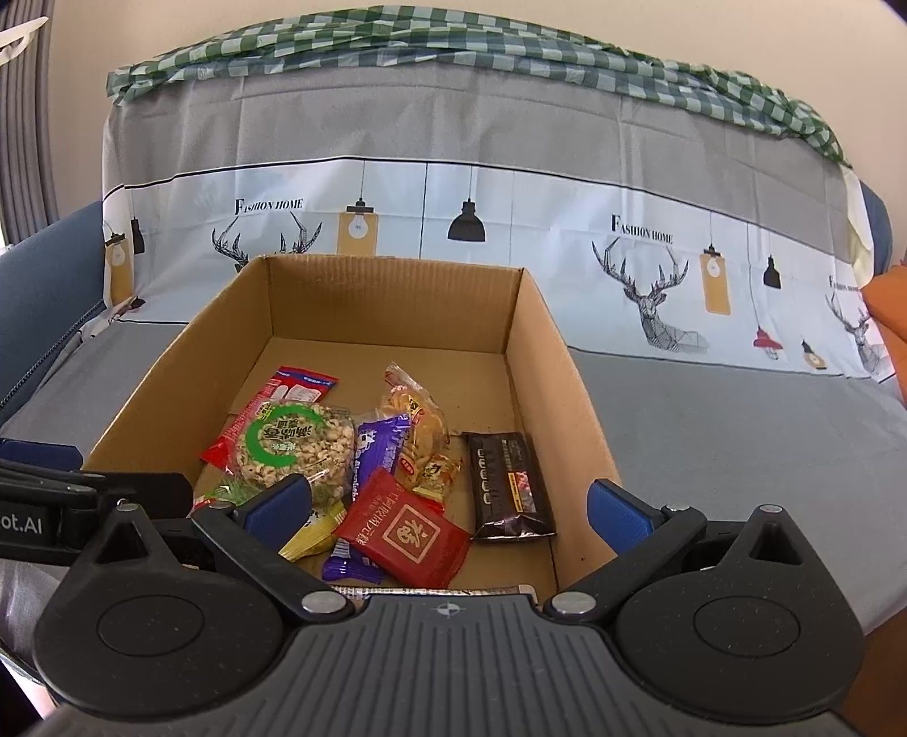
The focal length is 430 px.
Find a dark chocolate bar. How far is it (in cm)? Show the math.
Location: (507, 484)
Endpoints: (471, 489), (542, 482)
Apparent size = √((542 − 471)² + (489 − 482)²) = 71 px
True size ≈ 5.2 cm
Depth = focal length × true size ÷ apparent size = 430 × 5.2 ÷ 71 = 31.5 cm
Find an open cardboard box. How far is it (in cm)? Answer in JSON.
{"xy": [391, 309], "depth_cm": 43.6}
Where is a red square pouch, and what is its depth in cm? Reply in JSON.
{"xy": [406, 530], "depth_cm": 24.4}
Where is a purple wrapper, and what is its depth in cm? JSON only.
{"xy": [380, 447], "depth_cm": 27.9}
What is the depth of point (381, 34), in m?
0.492
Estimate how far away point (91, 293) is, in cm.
47.0
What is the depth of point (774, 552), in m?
0.068
